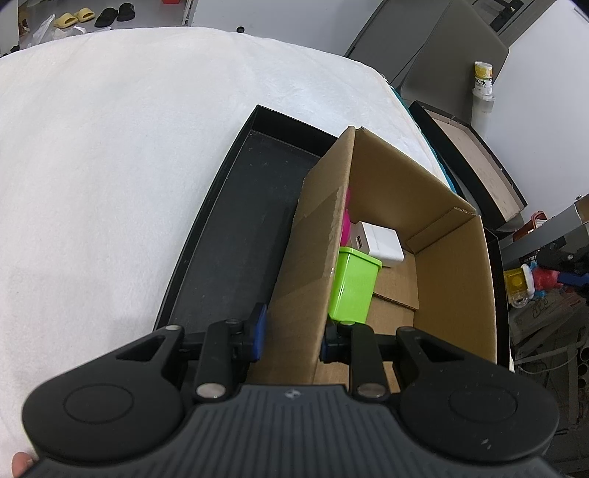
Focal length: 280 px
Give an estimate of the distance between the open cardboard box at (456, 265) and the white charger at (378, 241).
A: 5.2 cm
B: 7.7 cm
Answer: B: 7.7 cm
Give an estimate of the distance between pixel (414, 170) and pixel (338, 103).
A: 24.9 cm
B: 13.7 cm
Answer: A: 24.9 cm
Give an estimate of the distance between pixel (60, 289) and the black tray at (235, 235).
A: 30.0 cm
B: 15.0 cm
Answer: B: 15.0 cm
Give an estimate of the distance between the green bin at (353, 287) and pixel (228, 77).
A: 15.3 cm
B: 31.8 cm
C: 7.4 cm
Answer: B: 31.8 cm
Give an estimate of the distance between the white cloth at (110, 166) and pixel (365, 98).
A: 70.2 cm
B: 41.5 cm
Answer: B: 41.5 cm
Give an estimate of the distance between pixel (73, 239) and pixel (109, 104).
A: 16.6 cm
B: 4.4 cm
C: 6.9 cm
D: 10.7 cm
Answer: A: 16.6 cm
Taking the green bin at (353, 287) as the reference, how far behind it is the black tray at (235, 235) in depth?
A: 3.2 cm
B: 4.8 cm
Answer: B: 4.8 cm
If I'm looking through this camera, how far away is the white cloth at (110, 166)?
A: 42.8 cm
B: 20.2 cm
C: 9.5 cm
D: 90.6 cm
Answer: B: 20.2 cm
